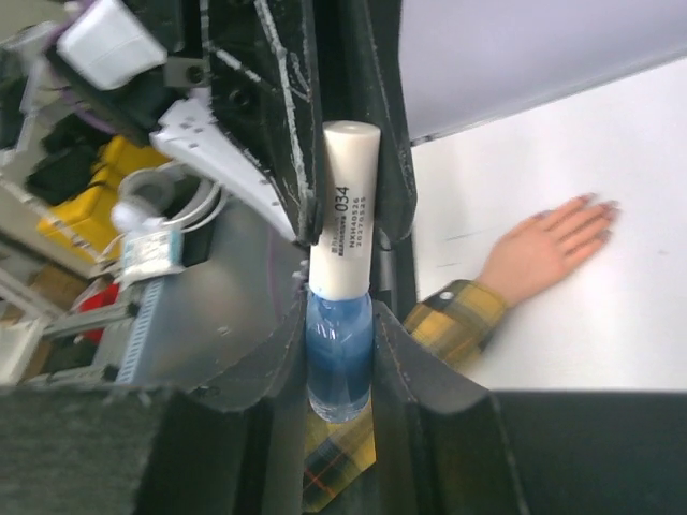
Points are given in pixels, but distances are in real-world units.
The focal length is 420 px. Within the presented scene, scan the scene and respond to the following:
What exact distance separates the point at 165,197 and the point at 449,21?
62.0 cm

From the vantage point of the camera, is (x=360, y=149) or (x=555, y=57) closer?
(x=360, y=149)

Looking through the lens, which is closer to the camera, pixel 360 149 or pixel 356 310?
pixel 360 149

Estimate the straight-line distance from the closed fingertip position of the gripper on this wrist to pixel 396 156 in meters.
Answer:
0.068

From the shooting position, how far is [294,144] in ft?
0.317

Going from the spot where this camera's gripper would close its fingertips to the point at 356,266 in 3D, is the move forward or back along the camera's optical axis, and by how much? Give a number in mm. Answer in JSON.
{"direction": "back", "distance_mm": 37}

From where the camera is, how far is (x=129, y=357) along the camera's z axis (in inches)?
28.60

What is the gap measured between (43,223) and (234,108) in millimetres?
2694

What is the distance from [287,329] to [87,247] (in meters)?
2.590

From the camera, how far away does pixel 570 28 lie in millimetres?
614

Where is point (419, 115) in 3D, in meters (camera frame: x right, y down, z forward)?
(0.133, -0.263, 0.744)

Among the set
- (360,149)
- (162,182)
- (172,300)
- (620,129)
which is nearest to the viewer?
(360,149)

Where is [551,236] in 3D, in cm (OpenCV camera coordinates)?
(23.6, -3.0, 47.7)

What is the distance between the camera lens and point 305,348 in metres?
0.114

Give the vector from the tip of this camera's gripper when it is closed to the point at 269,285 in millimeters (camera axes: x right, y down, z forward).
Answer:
(-118, 19, 521)

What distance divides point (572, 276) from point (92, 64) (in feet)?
1.744

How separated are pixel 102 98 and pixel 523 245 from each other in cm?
47.8

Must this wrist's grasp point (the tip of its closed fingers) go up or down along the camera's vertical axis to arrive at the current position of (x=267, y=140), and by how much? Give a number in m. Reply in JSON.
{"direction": "up", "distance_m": 0.054}

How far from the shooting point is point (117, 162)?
234.9cm

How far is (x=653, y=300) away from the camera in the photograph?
421 mm

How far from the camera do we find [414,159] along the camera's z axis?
687mm

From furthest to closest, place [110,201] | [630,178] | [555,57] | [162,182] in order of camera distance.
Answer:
[110,201], [162,182], [555,57], [630,178]

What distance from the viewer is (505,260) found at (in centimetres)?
48.2

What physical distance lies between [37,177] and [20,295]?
0.637m

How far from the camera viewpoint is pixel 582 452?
0.105 ft

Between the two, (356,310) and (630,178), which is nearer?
(356,310)

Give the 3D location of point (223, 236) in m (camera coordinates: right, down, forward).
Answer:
(-0.229, -0.050, 0.794)
